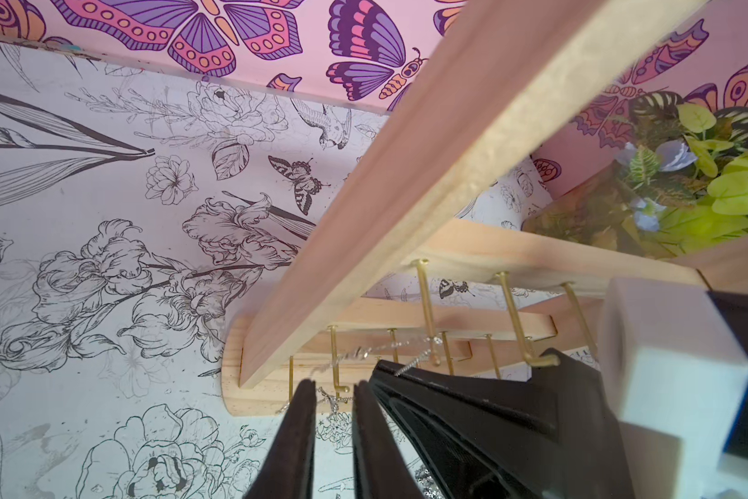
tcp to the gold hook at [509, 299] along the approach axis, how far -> Approximately 4.6 cm.
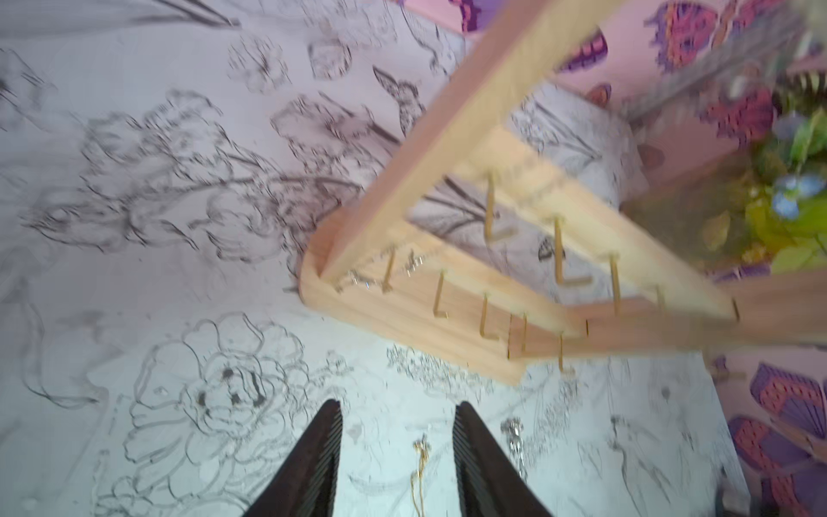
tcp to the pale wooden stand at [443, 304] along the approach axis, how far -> Approximately 17.2 cm.
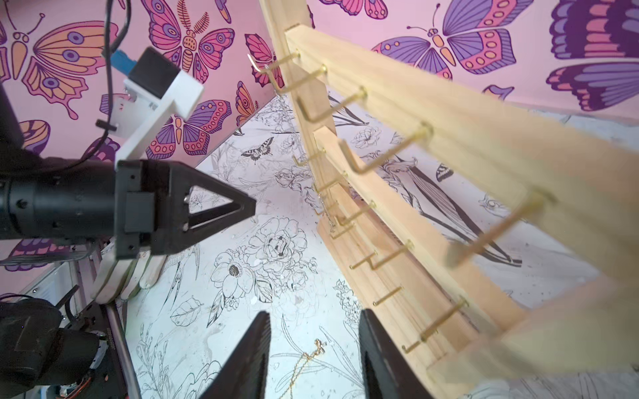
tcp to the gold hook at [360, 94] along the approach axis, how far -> Approximately 5.7 cm.
